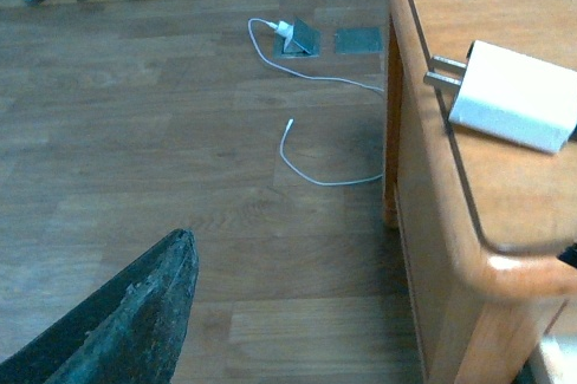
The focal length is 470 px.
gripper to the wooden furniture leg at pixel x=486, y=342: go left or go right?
right
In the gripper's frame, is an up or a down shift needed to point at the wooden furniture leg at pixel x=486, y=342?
down
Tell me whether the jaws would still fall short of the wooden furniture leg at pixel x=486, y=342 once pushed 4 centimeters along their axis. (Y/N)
Y
